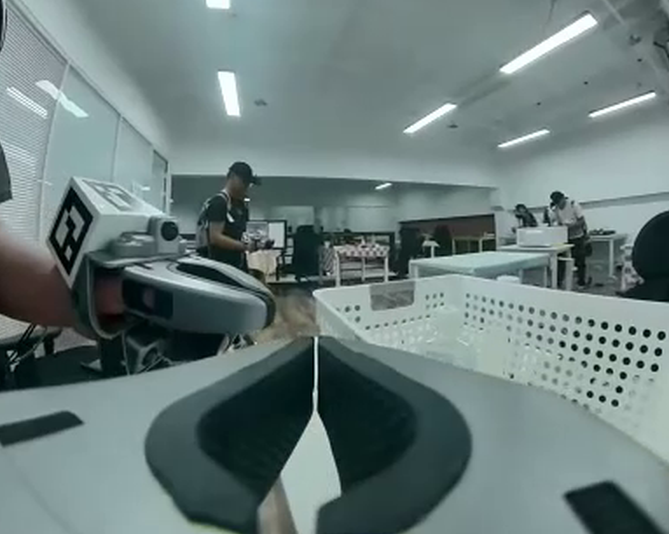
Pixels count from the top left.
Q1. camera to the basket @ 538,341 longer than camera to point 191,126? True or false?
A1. False.

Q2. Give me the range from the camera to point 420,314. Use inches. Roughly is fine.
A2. Around 16 inches.

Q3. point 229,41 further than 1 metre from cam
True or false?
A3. True.

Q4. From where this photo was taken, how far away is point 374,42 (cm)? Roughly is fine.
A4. Around 275 centimetres.

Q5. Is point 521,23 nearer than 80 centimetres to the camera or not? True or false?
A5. False.

